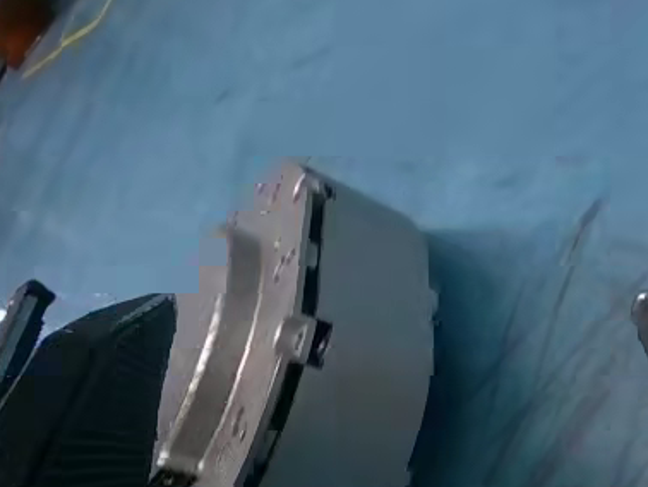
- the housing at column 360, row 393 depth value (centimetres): 12.8
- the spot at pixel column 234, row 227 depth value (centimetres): 14.0
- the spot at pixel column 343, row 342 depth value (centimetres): 12.8
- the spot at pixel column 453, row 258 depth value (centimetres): 17.0
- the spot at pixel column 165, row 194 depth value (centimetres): 34.0
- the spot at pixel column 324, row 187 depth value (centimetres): 14.3
